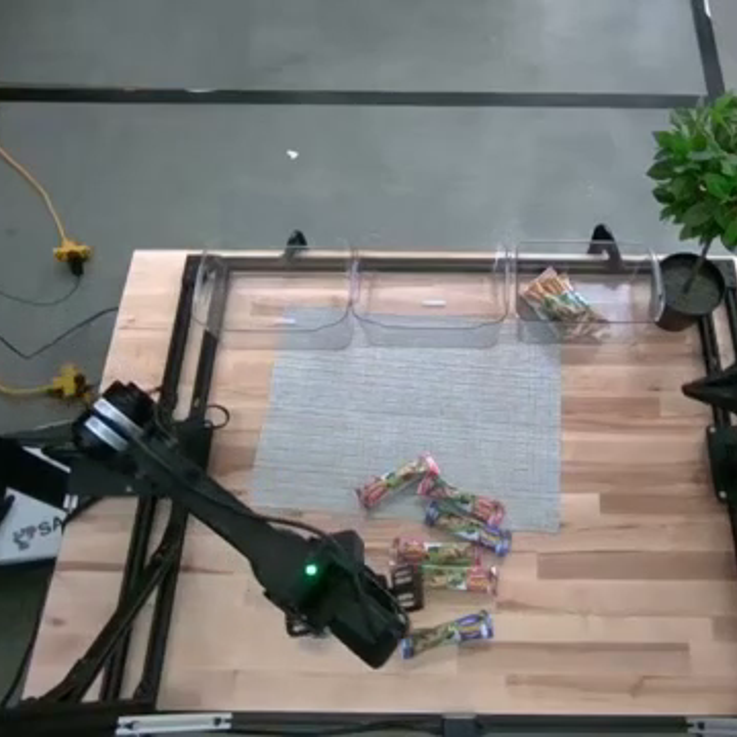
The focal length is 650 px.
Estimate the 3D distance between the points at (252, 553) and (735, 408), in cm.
54.6
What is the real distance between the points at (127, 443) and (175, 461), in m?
0.08
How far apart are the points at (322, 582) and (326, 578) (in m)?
0.006
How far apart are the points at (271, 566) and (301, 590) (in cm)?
4.0
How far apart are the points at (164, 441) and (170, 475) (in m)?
0.03
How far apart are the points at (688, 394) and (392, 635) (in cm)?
42.6
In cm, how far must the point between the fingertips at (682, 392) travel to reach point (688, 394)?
1.0
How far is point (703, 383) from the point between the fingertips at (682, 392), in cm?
2.5
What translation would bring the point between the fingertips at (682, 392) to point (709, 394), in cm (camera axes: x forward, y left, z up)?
-2.5, -2.1, -0.1
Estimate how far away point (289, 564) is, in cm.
65.7
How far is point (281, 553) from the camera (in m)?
0.66
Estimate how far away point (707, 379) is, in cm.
74.4
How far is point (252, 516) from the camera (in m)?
0.66
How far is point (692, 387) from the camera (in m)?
0.75
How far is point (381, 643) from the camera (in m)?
0.68
